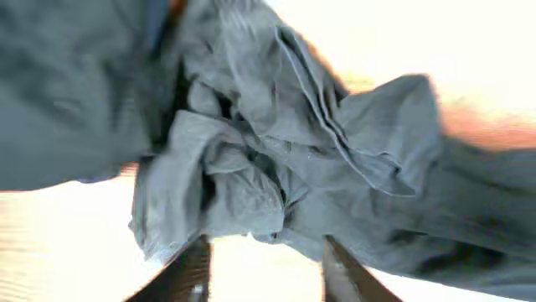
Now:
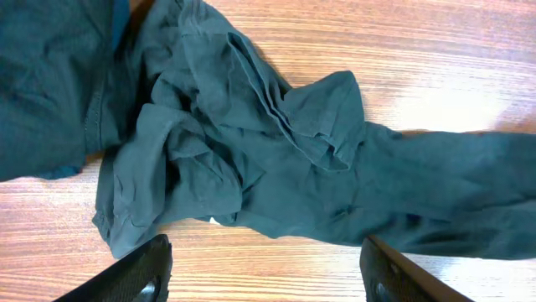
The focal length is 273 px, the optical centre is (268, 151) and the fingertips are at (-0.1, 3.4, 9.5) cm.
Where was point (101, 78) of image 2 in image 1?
[133, 82]
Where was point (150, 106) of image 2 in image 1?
[185, 113]
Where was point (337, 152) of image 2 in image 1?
[403, 174]
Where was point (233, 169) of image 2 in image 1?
[275, 184]
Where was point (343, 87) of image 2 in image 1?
[416, 96]
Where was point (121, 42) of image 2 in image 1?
[158, 38]
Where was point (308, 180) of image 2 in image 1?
[364, 203]
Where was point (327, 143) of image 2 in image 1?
[393, 164]
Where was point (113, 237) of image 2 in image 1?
[147, 249]
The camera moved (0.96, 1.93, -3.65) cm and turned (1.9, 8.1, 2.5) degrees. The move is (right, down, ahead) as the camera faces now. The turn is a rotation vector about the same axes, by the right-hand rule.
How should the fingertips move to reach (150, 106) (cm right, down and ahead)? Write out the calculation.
Same point in image 1: (185, 113)
Lens distortion: small
Without the rotation = (185, 113) rotated by (-1.9, -8.1, -2.5) degrees = (140, 125)
Shift in y = 125 - 106 = 19 px
Pixels from centre = 125 - 151 = -26 px
Depth = (focal length · move down - pixels from centre · move ahead) / shift = (273 · 1.93 - (-26) · (-3.65)) / 19 = (526.89 - 94.9) / 19 = 431.99 / 19 = 22.7 cm
Right of the camera = (x - centre x) · depth / focal length = (150 - 268) · 22.7 / 273 = -9.8 cm
Down from the camera = (y - centre y) · depth / focal length = (106 - 151) · 22.7 / 273 = -3.7 cm
From the fingertips = (right, down, depth) - fingertips = (-9.8, -3.7, 22.7) - (-0.1, 3.4, 9.5) = (-9.7, -7.1, 13.2) cm
Between the fingers? no
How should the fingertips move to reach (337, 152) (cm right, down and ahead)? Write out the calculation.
Same point in image 1: (403, 174)
Lens distortion: small
Without the rotation = (403, 174) rotated by (-1.9, -8.1, -2.5) degrees = (359, 177)
Shift in y = 177 - 152 = 25 px
Pixels from centre = 177 - 151 = 26 px
Depth = (focal length · move down - pixels from centre · move ahead) / shift = (273 · 1.93 - 26 · (-3.65)) / 25 = (526.89 - (-94.9)) / 25 = 621.79 / 25 = 24.9 cm
Right of the camera = (x - centre x) · depth / focal length = (337 - 268) · 24.9 / 273 = 6.3 cm
Down from the camera = (y - centre y) · depth / focal length = (152 - 151) · 24.9 / 273 = 0.1 cm
From the fingertips = (right, down, depth) - fingertips = (6.3, 0.1, 24.9) - (-0.1, 3.4, 9.5) = (6.4, -3.3, 15.4) cm
Between the fingers? no
